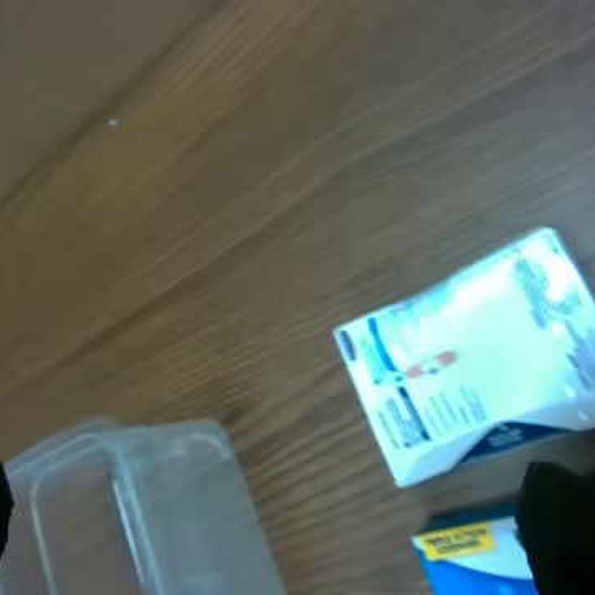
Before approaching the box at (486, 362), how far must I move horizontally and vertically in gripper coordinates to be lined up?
The gripper should go 9.6 cm right and 4.8 cm down.

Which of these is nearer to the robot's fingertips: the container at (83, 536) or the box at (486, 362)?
Closer one's the box.

